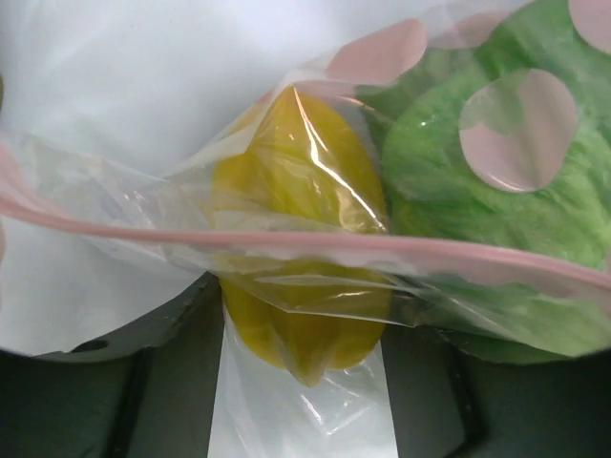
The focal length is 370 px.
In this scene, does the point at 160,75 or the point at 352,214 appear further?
the point at 160,75

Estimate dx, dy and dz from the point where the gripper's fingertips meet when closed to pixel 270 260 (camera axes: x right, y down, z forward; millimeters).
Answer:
(-9, -7, -36)

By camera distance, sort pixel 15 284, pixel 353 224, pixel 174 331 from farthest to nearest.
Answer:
pixel 15 284 → pixel 353 224 → pixel 174 331

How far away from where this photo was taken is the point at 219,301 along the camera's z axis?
0.420 ft

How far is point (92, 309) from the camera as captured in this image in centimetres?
14.4

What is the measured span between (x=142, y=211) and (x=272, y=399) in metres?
0.093

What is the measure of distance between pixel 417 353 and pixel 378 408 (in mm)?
79

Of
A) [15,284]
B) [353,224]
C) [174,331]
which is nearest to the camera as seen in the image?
[174,331]

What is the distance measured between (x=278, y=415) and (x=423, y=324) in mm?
93

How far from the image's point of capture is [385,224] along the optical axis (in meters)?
0.115

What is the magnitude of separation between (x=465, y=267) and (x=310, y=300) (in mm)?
46

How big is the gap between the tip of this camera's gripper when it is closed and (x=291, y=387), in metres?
0.051

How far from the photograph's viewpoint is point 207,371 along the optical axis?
0.114m

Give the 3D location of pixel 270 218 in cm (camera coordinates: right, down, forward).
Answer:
(-1.1, -0.2, 11.2)

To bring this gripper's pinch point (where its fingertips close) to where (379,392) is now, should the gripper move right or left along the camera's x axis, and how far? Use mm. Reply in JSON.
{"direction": "right", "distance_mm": 33}

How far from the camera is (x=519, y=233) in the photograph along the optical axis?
0.346 feet

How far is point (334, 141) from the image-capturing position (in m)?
0.115

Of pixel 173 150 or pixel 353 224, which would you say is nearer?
pixel 353 224

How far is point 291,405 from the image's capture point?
0.157 metres

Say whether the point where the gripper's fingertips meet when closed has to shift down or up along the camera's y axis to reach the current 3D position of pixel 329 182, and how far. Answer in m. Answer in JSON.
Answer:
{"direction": "up", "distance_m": 0.031}

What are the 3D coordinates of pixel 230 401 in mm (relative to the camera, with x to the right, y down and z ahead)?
(-31, 73, 153)

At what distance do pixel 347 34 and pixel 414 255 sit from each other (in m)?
0.102

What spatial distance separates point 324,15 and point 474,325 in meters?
0.133

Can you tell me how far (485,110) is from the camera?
11.5 cm

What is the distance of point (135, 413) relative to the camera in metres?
0.067

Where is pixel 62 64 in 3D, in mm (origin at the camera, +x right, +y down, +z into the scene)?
(-92, -60, 141)

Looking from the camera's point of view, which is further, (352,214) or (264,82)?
(264,82)
